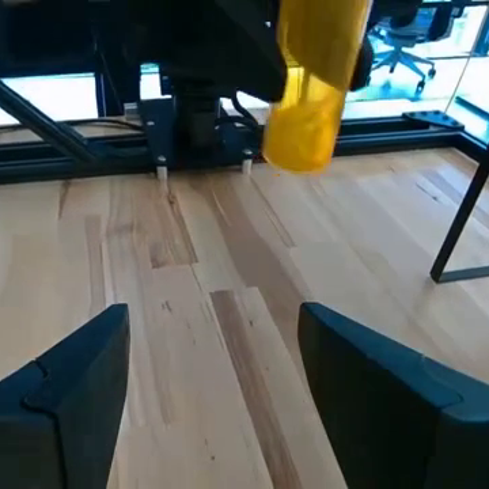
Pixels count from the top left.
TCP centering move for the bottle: right by 33 millimeters and up by 72 millimeters
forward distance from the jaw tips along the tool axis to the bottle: 56 millimeters
